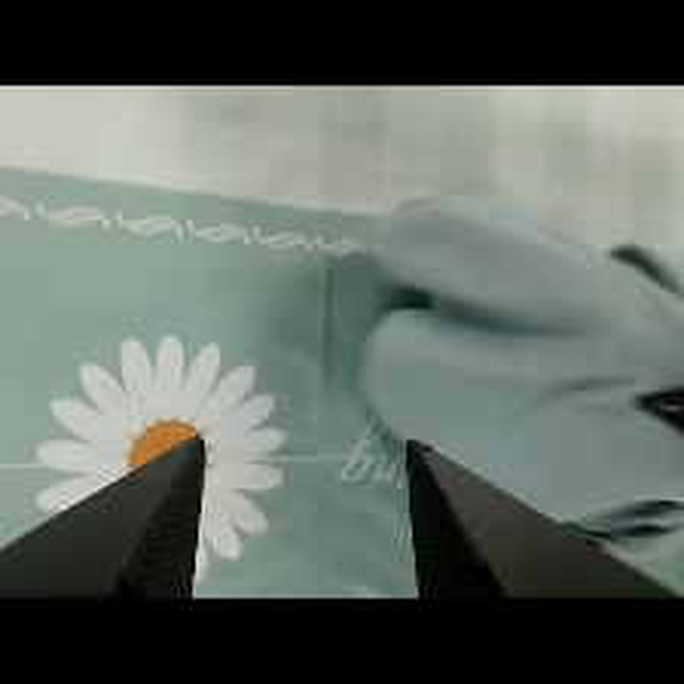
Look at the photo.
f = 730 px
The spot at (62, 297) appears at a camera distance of 13 inches.
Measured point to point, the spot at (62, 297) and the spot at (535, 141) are 12 inches apart.
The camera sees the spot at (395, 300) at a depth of 16 inches.
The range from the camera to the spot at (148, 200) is 14 inches.
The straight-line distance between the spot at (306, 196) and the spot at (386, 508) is 7 inches.
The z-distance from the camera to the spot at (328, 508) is 15 inches.
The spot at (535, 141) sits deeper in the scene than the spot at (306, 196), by 3 inches.
